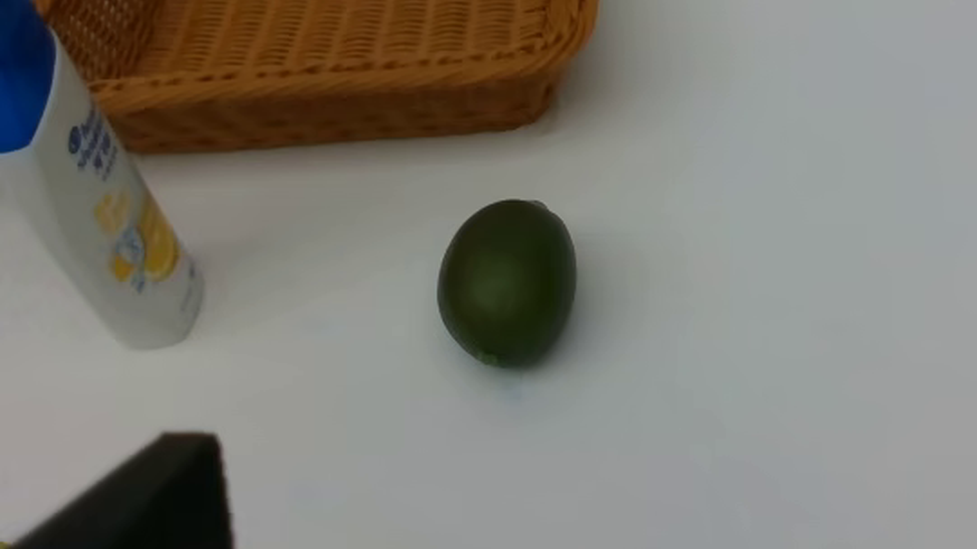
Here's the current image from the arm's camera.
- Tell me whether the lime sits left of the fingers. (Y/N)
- Y
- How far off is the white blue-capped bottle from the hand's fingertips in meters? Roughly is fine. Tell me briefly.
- About 0.35 m straight-line.
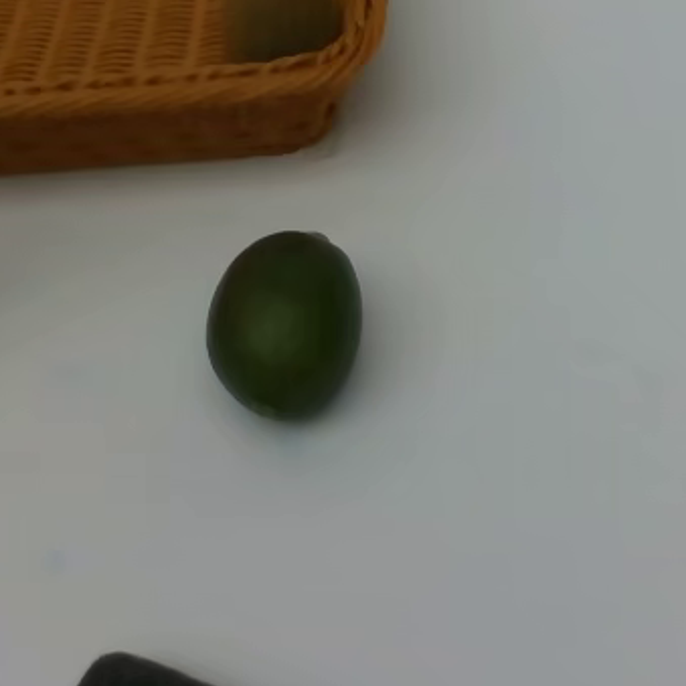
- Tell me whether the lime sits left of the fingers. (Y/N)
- Y
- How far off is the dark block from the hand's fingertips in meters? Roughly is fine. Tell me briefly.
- About 0.29 m straight-line.
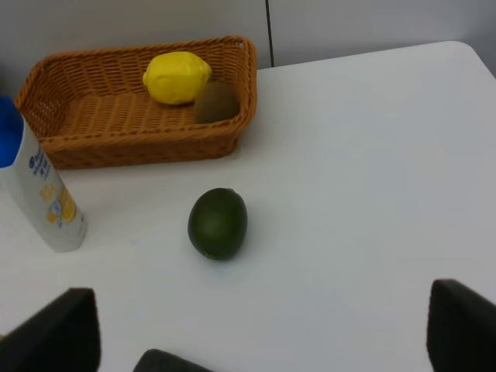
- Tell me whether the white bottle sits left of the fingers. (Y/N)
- Y
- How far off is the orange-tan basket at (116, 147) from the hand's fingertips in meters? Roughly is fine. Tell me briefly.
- About 0.43 m straight-line.
